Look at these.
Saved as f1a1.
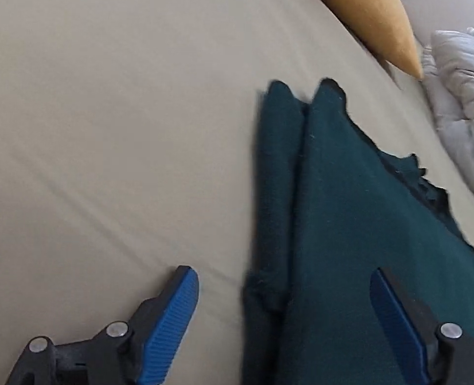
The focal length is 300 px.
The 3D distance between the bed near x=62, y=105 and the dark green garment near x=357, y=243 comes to 0.190 m.
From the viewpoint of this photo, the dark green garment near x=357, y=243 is 0.182 m away.
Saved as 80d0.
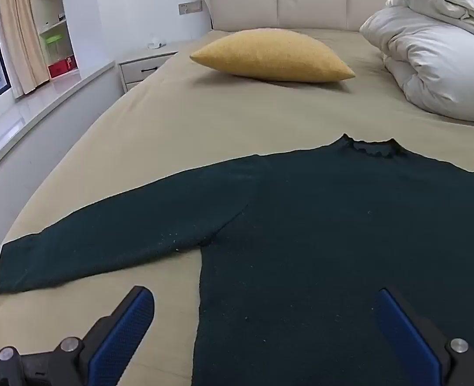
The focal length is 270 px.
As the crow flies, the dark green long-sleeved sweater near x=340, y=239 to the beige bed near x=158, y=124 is 0.459 m.
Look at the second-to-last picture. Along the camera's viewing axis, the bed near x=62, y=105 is 0.123 m out.
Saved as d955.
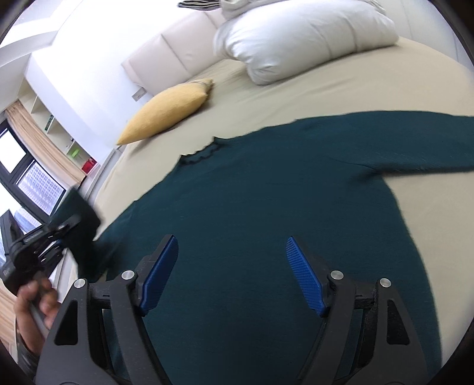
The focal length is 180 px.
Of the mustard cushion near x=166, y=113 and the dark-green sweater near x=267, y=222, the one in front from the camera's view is the dark-green sweater.
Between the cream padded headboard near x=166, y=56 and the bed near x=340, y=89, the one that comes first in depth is the bed.
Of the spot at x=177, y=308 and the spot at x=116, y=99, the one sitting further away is the spot at x=116, y=99.
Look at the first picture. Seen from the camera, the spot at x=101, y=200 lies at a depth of 0.119 m.
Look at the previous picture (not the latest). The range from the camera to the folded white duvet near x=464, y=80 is 0.409 m.
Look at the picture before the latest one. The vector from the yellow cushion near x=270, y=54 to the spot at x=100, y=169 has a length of 0.493 m.
